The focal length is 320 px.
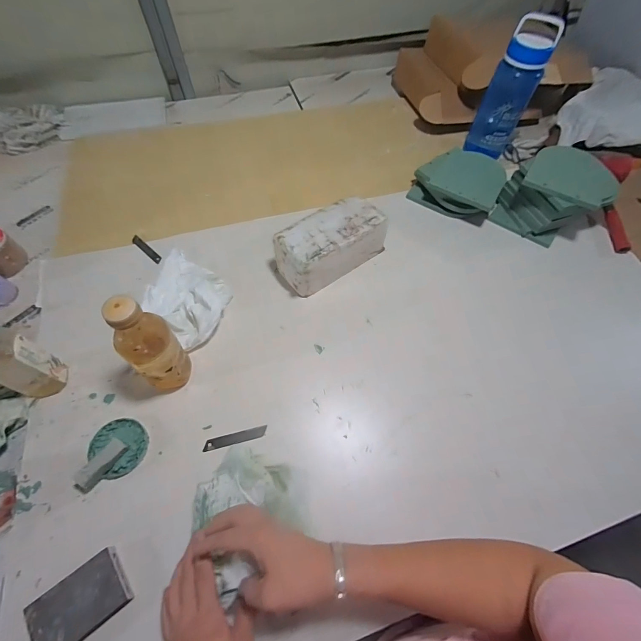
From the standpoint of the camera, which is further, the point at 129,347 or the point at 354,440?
the point at 354,440

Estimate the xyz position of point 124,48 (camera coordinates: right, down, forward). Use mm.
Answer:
(-545, -754, 893)

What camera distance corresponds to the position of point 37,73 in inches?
36.62

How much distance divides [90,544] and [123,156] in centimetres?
79.4

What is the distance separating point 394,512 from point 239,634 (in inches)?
9.52

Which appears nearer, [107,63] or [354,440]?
[354,440]

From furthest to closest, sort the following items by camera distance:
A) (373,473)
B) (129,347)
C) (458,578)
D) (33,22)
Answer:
(33,22)
(373,473)
(129,347)
(458,578)

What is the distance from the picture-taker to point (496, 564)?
310mm

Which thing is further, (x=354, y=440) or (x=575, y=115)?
(x=575, y=115)

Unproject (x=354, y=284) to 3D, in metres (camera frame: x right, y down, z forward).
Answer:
(0.070, -0.074, 0.672)

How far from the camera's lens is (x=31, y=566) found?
0.432 metres

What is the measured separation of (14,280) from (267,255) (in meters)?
0.540

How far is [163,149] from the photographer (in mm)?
789

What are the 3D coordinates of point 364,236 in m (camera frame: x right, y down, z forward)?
(0.084, -0.163, 0.620)

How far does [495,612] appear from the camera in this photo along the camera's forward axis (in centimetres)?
29.5

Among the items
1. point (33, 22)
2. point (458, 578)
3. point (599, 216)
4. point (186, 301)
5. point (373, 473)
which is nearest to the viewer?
point (458, 578)

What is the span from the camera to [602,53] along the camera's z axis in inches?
40.90

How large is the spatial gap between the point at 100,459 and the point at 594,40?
176.9 cm

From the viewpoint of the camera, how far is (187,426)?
52.4 cm

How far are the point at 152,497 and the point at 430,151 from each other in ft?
3.375

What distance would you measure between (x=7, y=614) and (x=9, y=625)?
0.013m

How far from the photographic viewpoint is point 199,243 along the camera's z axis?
699mm

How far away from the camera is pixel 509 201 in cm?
74.2
